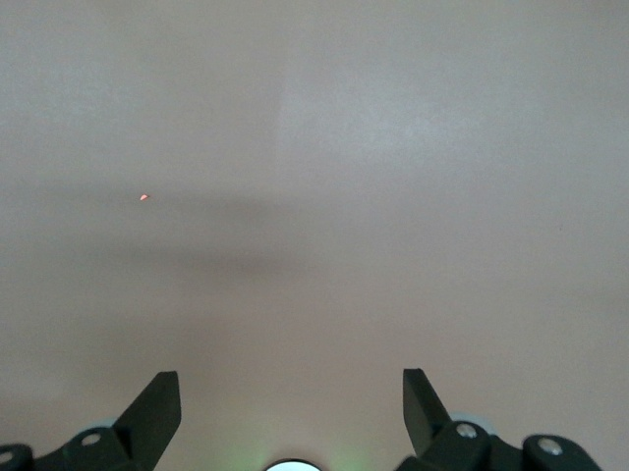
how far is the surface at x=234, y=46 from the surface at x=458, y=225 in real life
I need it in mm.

About 442 millimeters apart.

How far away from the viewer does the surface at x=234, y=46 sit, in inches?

Roughly 22.0 inches.

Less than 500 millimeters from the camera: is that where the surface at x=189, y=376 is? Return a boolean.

False

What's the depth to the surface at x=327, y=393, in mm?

Its depth is about 686 millimeters.

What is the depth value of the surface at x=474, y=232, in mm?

The surface at x=474, y=232 sits about 616 millimeters away.

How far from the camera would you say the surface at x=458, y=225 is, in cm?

Roughly 61.4 centimeters.

